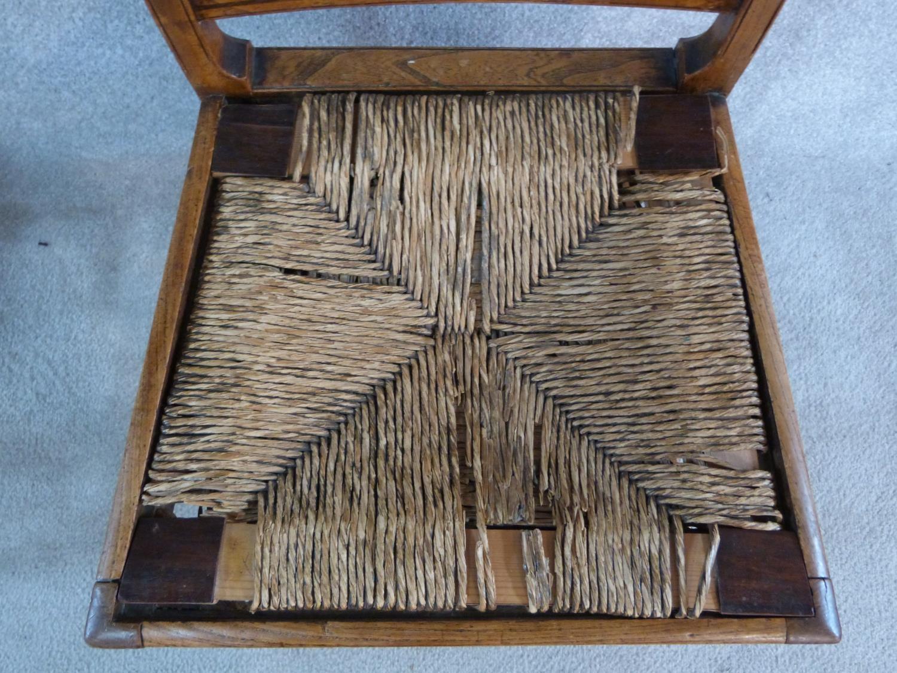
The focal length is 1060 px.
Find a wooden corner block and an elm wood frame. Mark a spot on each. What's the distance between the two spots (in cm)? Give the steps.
Wooden corner block: pixel (172, 561), depth ≈ 65.8 cm
Elm wood frame: pixel (462, 624), depth ≈ 66.4 cm
Gap across the image ≈ 18.5 cm
Depth gap = 66.4 - 65.8 = 0.6 cm
Total distance = sqrt(gap across the image^2 + depth gap^2) = sqrt(18.5^2 + 0.6^2) = 18.5 cm
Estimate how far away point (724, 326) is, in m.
0.693
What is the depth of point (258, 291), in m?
0.704
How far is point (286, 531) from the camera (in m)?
0.664
